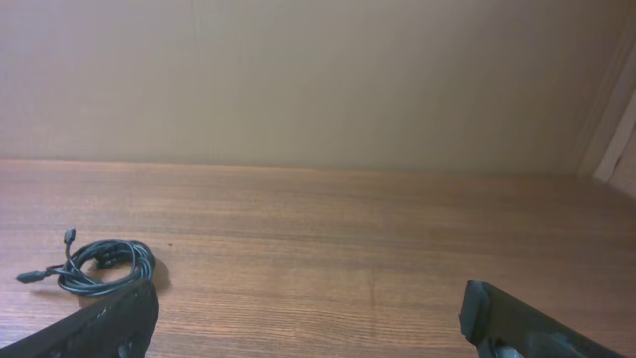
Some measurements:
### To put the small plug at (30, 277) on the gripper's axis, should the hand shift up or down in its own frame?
Down.

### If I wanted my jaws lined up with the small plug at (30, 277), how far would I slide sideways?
30.2 centimeters left.

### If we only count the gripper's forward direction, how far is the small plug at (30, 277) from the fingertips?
18.9 centimeters.

